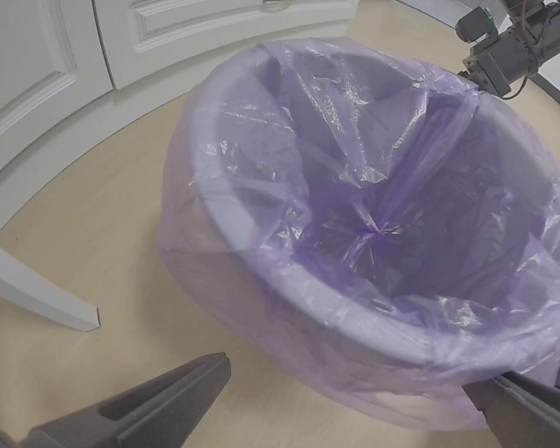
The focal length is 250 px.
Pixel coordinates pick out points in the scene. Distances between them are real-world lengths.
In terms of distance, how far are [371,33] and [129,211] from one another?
113.5 centimetres

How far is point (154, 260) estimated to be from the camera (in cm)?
32.6

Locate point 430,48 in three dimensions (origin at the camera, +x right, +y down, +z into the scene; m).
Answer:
(0.685, -0.886, 0.953)

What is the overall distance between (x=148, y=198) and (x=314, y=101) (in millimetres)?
311

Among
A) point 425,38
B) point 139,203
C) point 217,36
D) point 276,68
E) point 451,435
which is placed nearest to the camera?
point 276,68

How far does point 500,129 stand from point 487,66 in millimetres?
112

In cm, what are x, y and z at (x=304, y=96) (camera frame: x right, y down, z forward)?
(1.3, -8.3, 15.7)

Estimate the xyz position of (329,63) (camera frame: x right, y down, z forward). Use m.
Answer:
(0.030, -0.112, 0.159)

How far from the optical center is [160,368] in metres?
0.26

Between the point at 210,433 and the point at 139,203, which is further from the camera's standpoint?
the point at 139,203

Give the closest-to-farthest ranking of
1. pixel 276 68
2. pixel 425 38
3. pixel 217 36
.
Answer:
pixel 276 68, pixel 217 36, pixel 425 38

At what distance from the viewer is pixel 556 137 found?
715 mm

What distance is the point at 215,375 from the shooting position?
87 mm

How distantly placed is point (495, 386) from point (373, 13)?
1737 mm

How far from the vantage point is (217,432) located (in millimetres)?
223

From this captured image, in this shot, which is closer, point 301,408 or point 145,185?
point 301,408

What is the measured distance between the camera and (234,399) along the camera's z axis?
0.24m

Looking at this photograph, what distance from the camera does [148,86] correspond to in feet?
1.43

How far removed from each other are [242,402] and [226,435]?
0.132ft

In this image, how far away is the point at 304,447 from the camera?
0.21m

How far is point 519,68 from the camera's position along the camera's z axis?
17.2 cm

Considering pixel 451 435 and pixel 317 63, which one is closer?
pixel 317 63

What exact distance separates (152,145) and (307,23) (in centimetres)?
54.3
